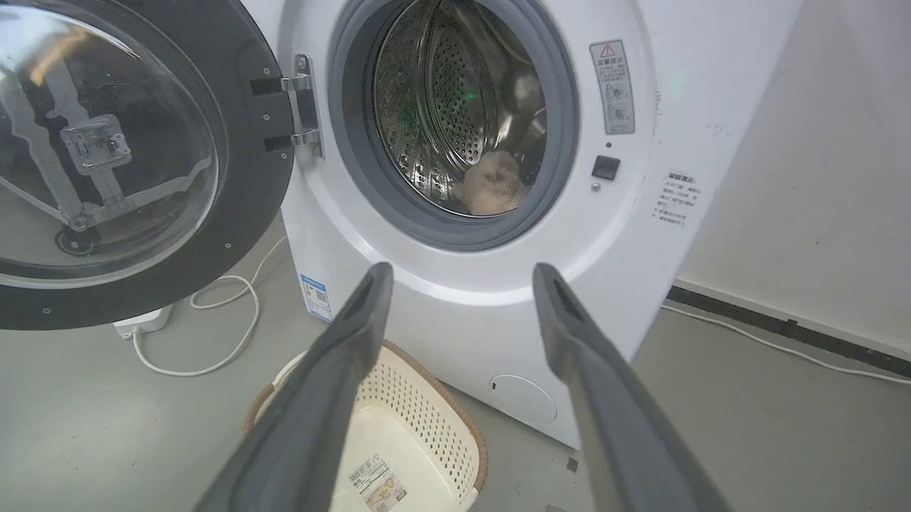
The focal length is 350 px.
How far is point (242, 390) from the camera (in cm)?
65.0
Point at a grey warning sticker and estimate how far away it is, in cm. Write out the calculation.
Location: (612, 87)
Opposite edges: (605, 41), (623, 133)
Size in the image = sqrt((623 - 605)^2 + (133 - 41)^2) = 94 px
Real size: about 8.2 cm
Distance from the camera = focal length * real size / size in the image = 350 * 8.2 / 94 = 30.5 cm
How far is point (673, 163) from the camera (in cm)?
30.2
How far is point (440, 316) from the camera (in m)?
0.56
